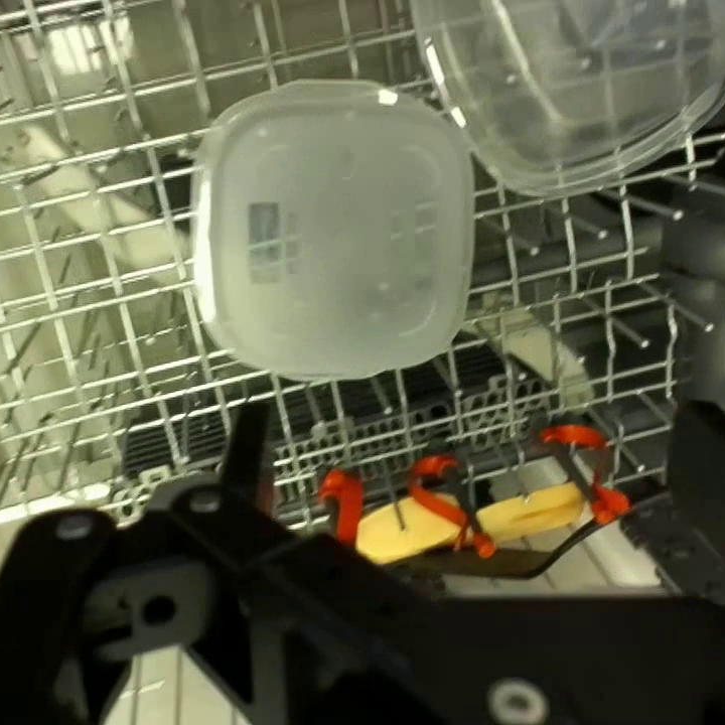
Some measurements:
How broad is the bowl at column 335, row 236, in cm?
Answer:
about 14.7 centimetres
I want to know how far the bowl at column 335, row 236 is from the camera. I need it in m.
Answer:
about 0.383 metres
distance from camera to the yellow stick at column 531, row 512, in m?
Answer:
about 0.572 metres
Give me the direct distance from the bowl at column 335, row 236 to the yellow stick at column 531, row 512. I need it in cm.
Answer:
about 30.2 centimetres
